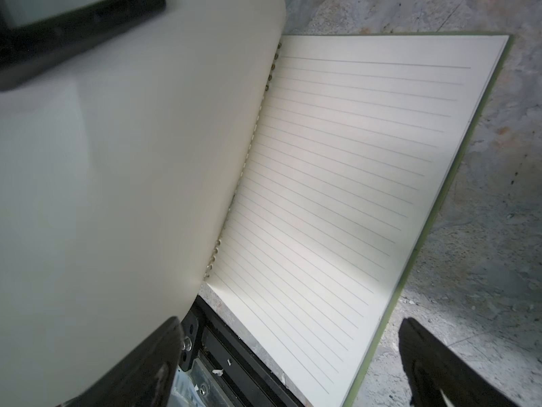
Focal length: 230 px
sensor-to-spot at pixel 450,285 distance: 134 mm
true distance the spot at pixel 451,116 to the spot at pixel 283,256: 157 mm
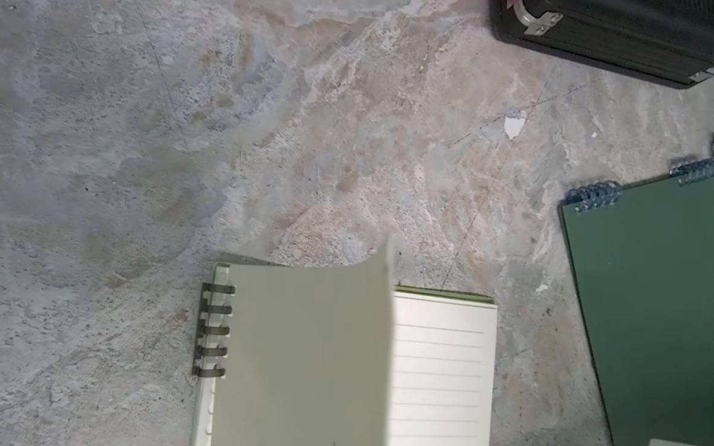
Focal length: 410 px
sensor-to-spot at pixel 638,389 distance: 305 mm
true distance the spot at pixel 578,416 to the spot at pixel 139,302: 301 mm
